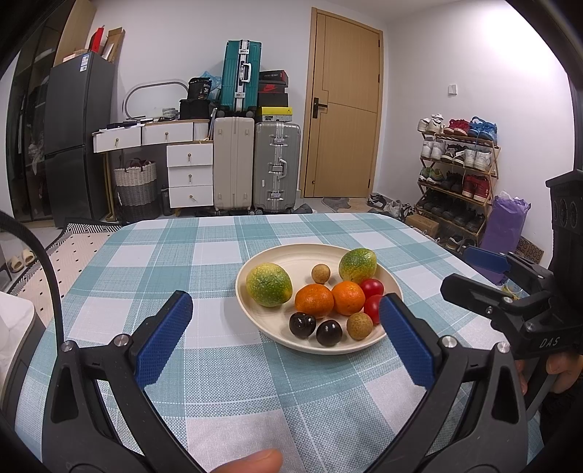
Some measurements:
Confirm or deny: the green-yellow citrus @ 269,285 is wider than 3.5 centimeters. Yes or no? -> yes
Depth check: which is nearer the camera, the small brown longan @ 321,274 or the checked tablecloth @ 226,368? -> Closer: the checked tablecloth
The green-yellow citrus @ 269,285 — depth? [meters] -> Approximately 0.272 meters.
